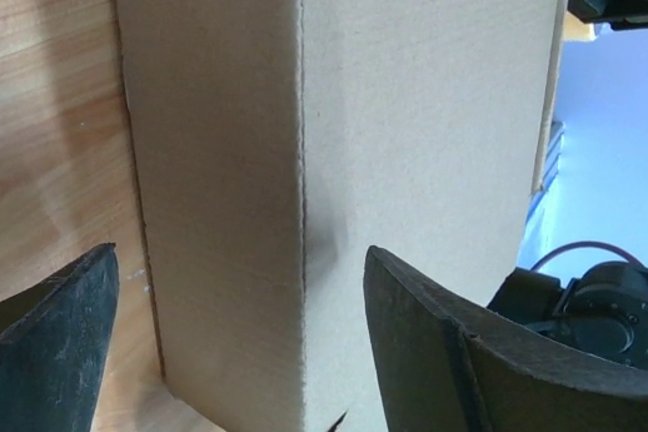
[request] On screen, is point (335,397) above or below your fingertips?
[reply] Below
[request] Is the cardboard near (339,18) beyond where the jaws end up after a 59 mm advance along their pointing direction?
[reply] No
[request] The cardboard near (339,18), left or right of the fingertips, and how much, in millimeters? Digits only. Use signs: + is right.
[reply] 24
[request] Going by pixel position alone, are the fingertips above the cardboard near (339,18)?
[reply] No
